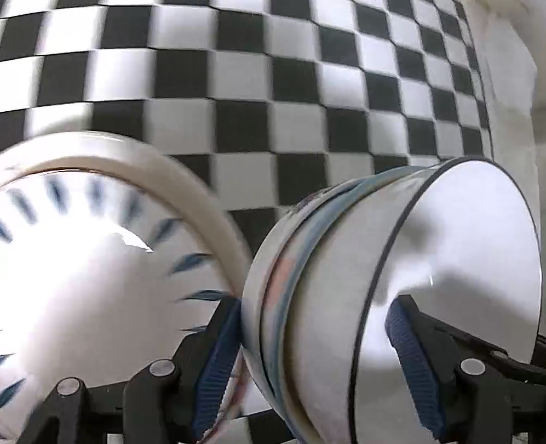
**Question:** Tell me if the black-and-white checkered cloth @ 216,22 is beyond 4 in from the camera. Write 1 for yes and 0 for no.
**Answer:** 1

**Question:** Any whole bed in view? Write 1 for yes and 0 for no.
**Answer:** 0

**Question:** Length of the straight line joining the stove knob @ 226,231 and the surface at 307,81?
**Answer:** I don't see the stove knob anywhere in the frame.

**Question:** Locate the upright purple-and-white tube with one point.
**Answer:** I don't see any upright purple-and-white tube in this image.

